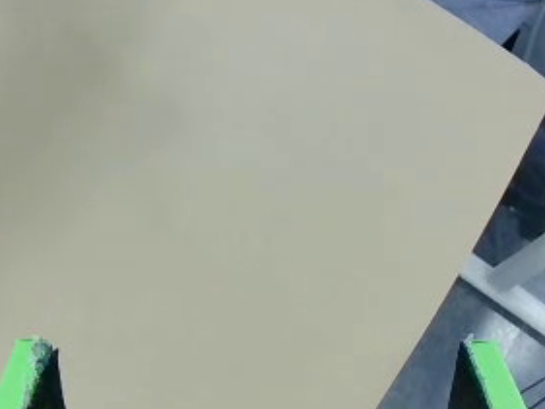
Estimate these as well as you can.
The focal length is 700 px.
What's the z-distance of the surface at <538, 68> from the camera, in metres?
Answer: 1.198
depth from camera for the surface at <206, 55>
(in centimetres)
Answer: 56.7
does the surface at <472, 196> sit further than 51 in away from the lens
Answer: No
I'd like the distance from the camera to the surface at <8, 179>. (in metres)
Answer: 0.507
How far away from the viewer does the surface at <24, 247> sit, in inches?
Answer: 19.3
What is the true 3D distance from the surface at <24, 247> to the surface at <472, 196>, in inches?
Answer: 13.8
